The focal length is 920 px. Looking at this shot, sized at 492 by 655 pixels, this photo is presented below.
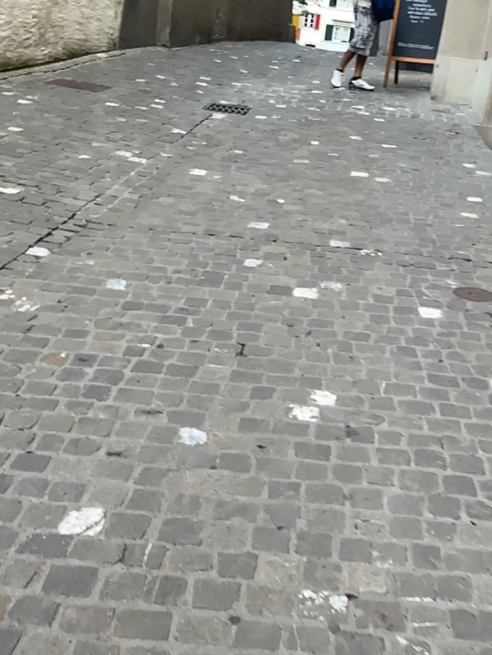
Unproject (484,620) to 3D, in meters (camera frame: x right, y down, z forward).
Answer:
(0.50, 0.61, 1.87)

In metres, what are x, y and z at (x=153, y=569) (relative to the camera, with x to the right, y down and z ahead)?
(-0.20, 0.52, 1.97)

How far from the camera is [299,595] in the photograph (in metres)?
1.92

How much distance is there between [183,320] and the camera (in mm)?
3321

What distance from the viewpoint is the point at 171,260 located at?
12.9 ft

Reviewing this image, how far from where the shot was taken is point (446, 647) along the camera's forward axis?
1.79m

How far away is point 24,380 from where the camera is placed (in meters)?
2.81

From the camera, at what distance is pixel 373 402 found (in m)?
2.80

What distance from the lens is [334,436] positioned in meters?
2.59

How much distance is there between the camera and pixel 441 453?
252 centimetres

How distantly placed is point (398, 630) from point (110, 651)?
0.57m

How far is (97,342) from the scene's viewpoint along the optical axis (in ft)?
10.2

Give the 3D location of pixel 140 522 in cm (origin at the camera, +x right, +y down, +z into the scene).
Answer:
(-24, 45, 214)

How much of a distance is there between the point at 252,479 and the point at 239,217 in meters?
2.43
